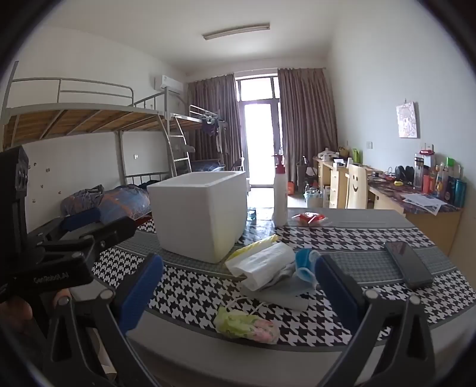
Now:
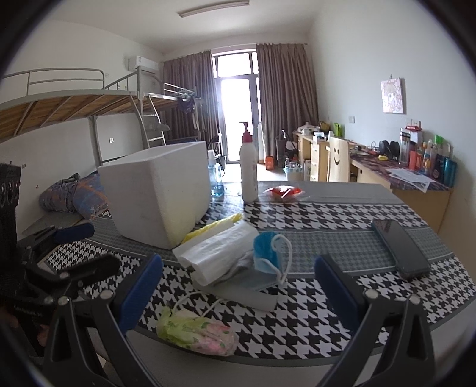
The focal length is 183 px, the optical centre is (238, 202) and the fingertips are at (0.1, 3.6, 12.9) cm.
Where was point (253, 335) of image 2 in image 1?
[290, 329]
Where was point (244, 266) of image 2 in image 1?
[287, 274]
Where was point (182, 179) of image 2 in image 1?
[228, 204]
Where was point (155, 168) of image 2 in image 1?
[211, 194]
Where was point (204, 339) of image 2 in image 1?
[258, 329]
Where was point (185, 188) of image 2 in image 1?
[230, 212]
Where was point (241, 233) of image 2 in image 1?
[280, 251]
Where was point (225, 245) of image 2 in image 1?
[269, 259]
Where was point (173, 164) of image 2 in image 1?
[224, 191]
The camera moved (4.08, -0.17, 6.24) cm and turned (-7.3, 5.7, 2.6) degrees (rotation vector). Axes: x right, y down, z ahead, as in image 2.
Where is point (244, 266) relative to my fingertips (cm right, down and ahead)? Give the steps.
Match in image 1: (287, 274)
Lens distortion: too large to triangulate
Depth by eye ≈ 19.3 cm
Right of the camera ≈ 0.7 cm
Down from the camera ≈ 7.0 cm
Offset = (right, down, depth) - fingertips = (0.7, 7.0, 19.3) - (0.1, 3.6, 12.9) = (0.6, 3.4, 6.4) cm
Between the fingers? no
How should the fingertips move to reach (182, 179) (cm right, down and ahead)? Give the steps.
Match in image 1: (228, 204)
Lens distortion: too large to triangulate
Depth by eye ≈ 30.7 cm
Right of the camera ≈ -9.8 cm
Down from the camera ≈ -4.0 cm
Offset = (right, down, depth) - fingertips = (-9.8, -4.0, 30.7) - (0.1, 3.6, 12.9) = (-9.9, -7.6, 17.8) cm
Between the fingers? no
